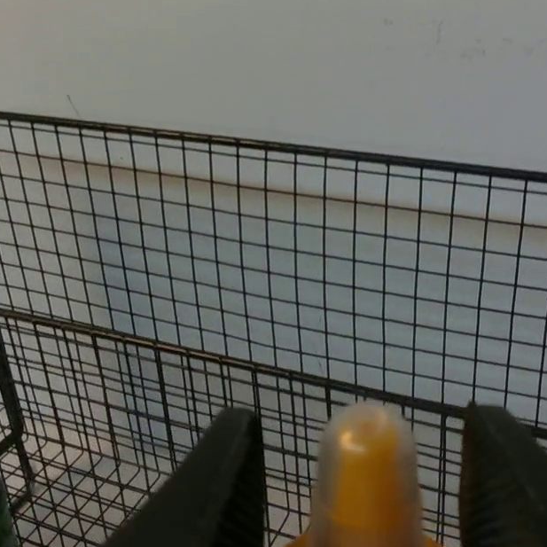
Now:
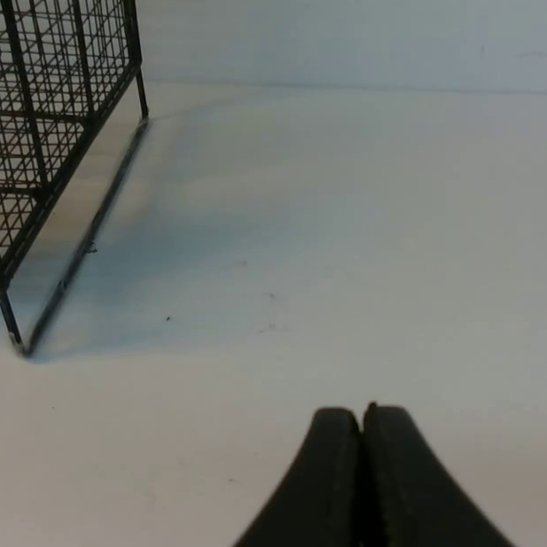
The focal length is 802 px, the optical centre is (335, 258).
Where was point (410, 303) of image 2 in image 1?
out of view
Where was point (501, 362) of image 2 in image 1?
out of view
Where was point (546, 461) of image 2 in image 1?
out of view
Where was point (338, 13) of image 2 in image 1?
out of view
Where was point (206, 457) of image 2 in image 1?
out of view
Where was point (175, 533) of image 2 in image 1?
out of view
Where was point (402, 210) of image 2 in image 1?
out of view
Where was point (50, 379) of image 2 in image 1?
out of view
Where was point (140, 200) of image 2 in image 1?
out of view
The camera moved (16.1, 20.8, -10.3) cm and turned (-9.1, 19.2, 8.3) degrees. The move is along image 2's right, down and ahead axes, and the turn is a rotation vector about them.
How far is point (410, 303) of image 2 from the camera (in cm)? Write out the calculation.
Match in image 1: out of view, so can't triangulate
Depth ≈ 39.5 cm
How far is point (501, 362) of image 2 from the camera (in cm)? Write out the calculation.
Match in image 1: out of view, so can't triangulate
Depth ≈ 36.4 cm
